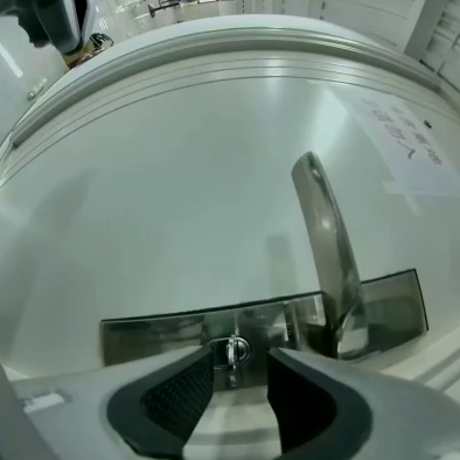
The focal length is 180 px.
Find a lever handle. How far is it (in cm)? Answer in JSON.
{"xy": [323, 238], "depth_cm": 9.6}
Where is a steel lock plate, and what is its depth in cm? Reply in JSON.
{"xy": [147, 335], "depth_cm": 13.5}
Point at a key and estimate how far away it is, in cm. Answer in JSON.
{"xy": [234, 350], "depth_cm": 12.5}
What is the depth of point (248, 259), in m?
0.16
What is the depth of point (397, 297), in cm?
13.4
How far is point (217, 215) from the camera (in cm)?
17.2
